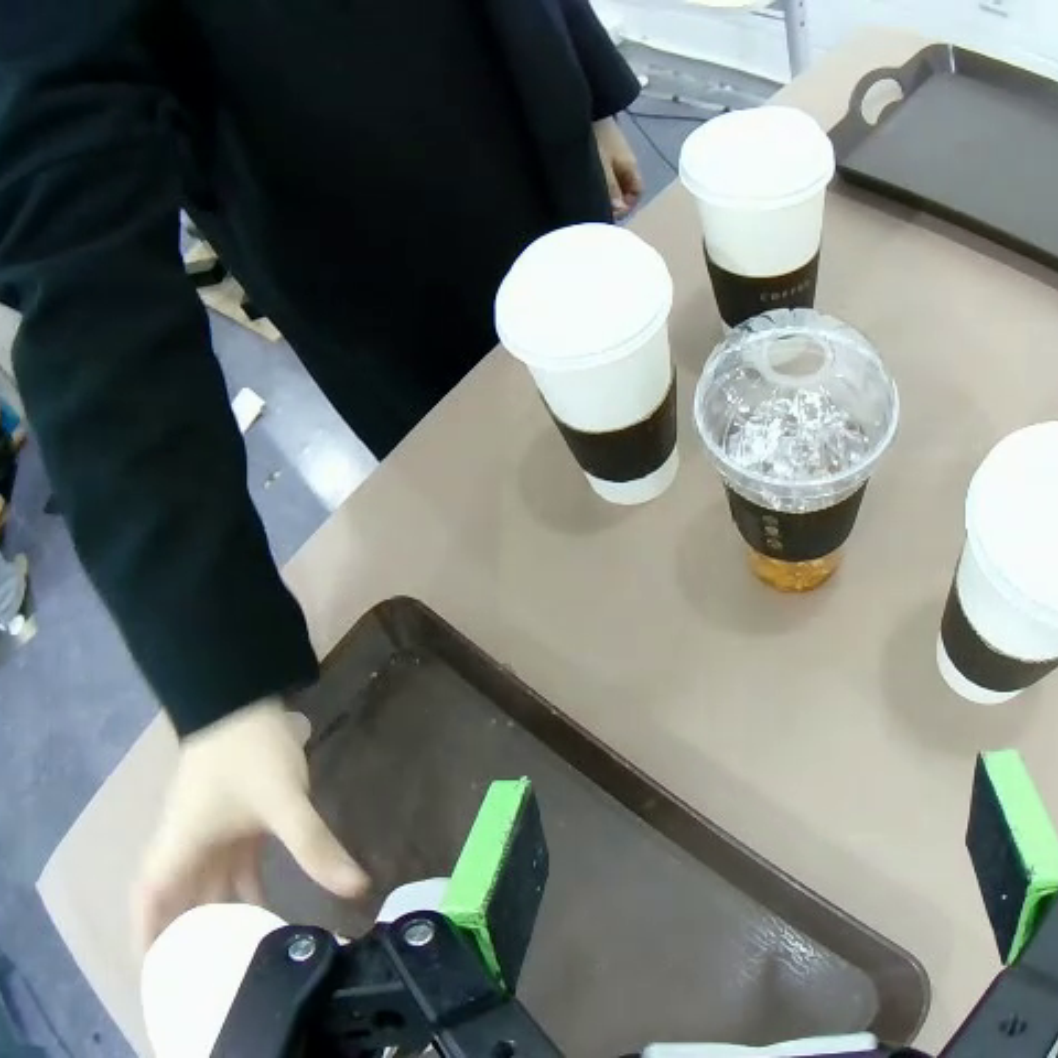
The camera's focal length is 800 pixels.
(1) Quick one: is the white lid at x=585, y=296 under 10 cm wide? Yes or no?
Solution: yes
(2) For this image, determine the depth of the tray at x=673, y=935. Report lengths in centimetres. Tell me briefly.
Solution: The z-distance from the camera to the tray at x=673, y=935 is 38.2 cm.
